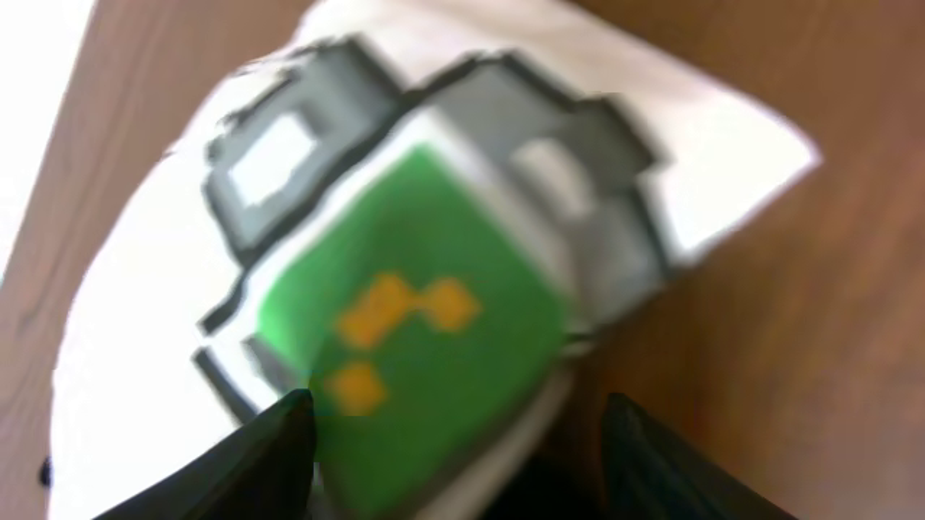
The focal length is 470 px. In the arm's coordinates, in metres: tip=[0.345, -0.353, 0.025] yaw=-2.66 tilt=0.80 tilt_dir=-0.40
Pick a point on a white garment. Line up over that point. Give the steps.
White garment: at (694, 161)
Spot straight below the gripper: (457, 430)
Gap right in the picture ≈ 0.046 m
Gap up in the picture ≈ 0.053 m
Picture right, in the arm's axes = (cos(yaw), sin(yaw)) = (cos(-2.66), sin(-2.66)) = (-0.886, -0.463)
Picture up, in the arm's axes = (-sin(yaw), cos(yaw)) = (0.463, -0.886)
Move = gap right × picture right + gap up × picture up = 0.046 × (-0.886, -0.463) + 0.053 × (0.463, -0.886) = (-0.016, -0.068) m
Target = tip + move = (0.345, -0.353) + (-0.016, -0.068) = (0.329, -0.421) m
Distance to move = √((-0.016)² + (-0.068)²) = 0.070 m
Lined up before the move (within 0.02 m)? 0.070 ≥ 0.02, so no
